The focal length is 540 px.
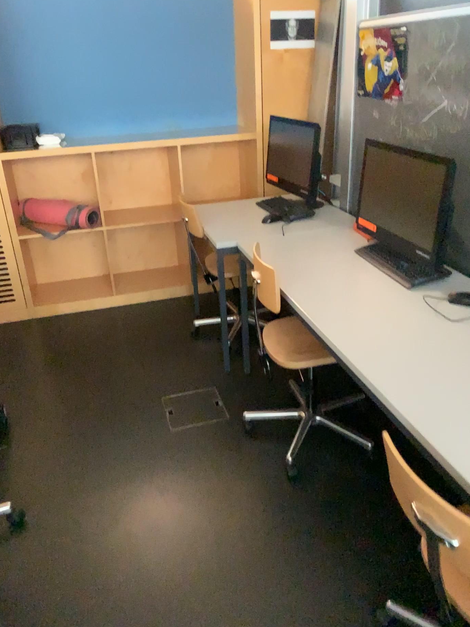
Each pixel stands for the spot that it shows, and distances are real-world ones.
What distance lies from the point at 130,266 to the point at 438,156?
101 inches

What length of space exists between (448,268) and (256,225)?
42.7 inches

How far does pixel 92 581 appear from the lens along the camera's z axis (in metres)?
1.78

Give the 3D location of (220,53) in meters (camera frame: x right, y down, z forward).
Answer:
(-0.10, -1.80, 3.75)

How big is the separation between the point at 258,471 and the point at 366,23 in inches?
80.8

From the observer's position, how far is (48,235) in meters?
3.68

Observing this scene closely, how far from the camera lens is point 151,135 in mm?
3806

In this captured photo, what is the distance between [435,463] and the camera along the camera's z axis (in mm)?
1858

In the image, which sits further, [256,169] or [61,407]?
[256,169]

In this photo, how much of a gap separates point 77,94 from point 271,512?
2939mm

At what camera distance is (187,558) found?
1.85 metres

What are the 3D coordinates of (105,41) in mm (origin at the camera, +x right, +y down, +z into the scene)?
(-842, -1768, 3511)

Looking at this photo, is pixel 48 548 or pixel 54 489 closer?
pixel 48 548

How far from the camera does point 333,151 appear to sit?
357 cm

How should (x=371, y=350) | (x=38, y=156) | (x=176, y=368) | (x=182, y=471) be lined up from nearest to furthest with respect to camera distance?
(x=371, y=350) < (x=182, y=471) < (x=176, y=368) < (x=38, y=156)

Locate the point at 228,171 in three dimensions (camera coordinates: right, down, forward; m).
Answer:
(-0.05, -1.04, 3.99)

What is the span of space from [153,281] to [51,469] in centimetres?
195

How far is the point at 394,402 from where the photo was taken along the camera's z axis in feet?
4.49

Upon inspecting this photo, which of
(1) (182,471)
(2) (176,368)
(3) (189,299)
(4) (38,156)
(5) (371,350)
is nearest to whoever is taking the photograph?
(5) (371,350)

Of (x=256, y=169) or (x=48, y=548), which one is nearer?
(x=48, y=548)

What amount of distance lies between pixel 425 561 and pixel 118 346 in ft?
7.46

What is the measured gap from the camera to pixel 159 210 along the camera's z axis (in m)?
3.82

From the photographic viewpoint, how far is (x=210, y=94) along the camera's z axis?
3.84 m
